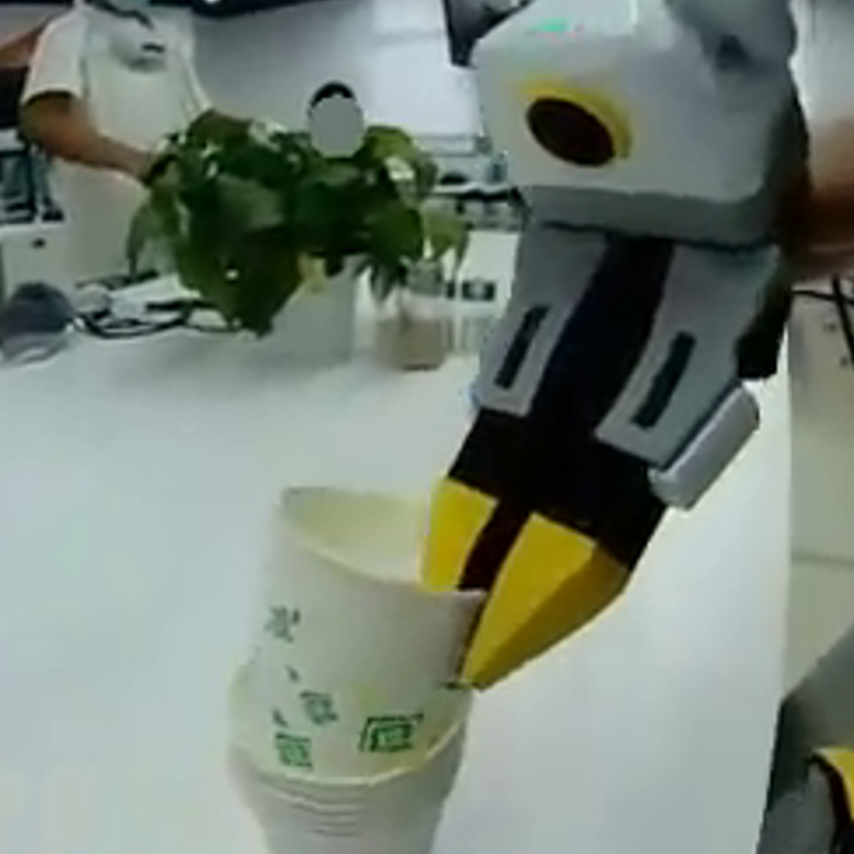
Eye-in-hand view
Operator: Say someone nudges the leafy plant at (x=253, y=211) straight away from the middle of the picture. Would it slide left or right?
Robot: left
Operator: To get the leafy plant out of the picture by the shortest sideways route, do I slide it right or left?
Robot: left
